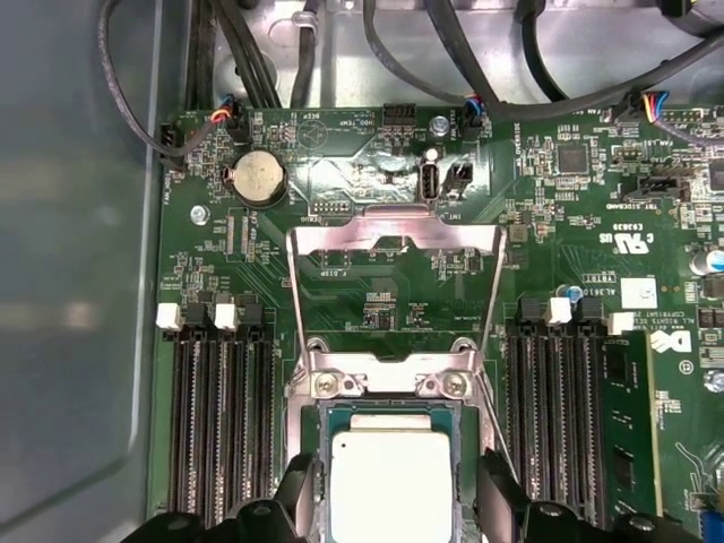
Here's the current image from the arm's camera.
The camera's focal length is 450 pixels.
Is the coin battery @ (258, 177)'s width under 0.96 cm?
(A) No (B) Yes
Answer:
(A) No
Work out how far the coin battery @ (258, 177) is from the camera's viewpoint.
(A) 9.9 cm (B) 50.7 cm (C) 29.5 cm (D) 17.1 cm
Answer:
(D) 17.1 cm
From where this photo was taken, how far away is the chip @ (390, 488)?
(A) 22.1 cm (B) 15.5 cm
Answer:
(B) 15.5 cm
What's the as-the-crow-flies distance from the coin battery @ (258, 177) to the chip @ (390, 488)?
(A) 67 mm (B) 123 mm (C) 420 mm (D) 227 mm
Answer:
(B) 123 mm
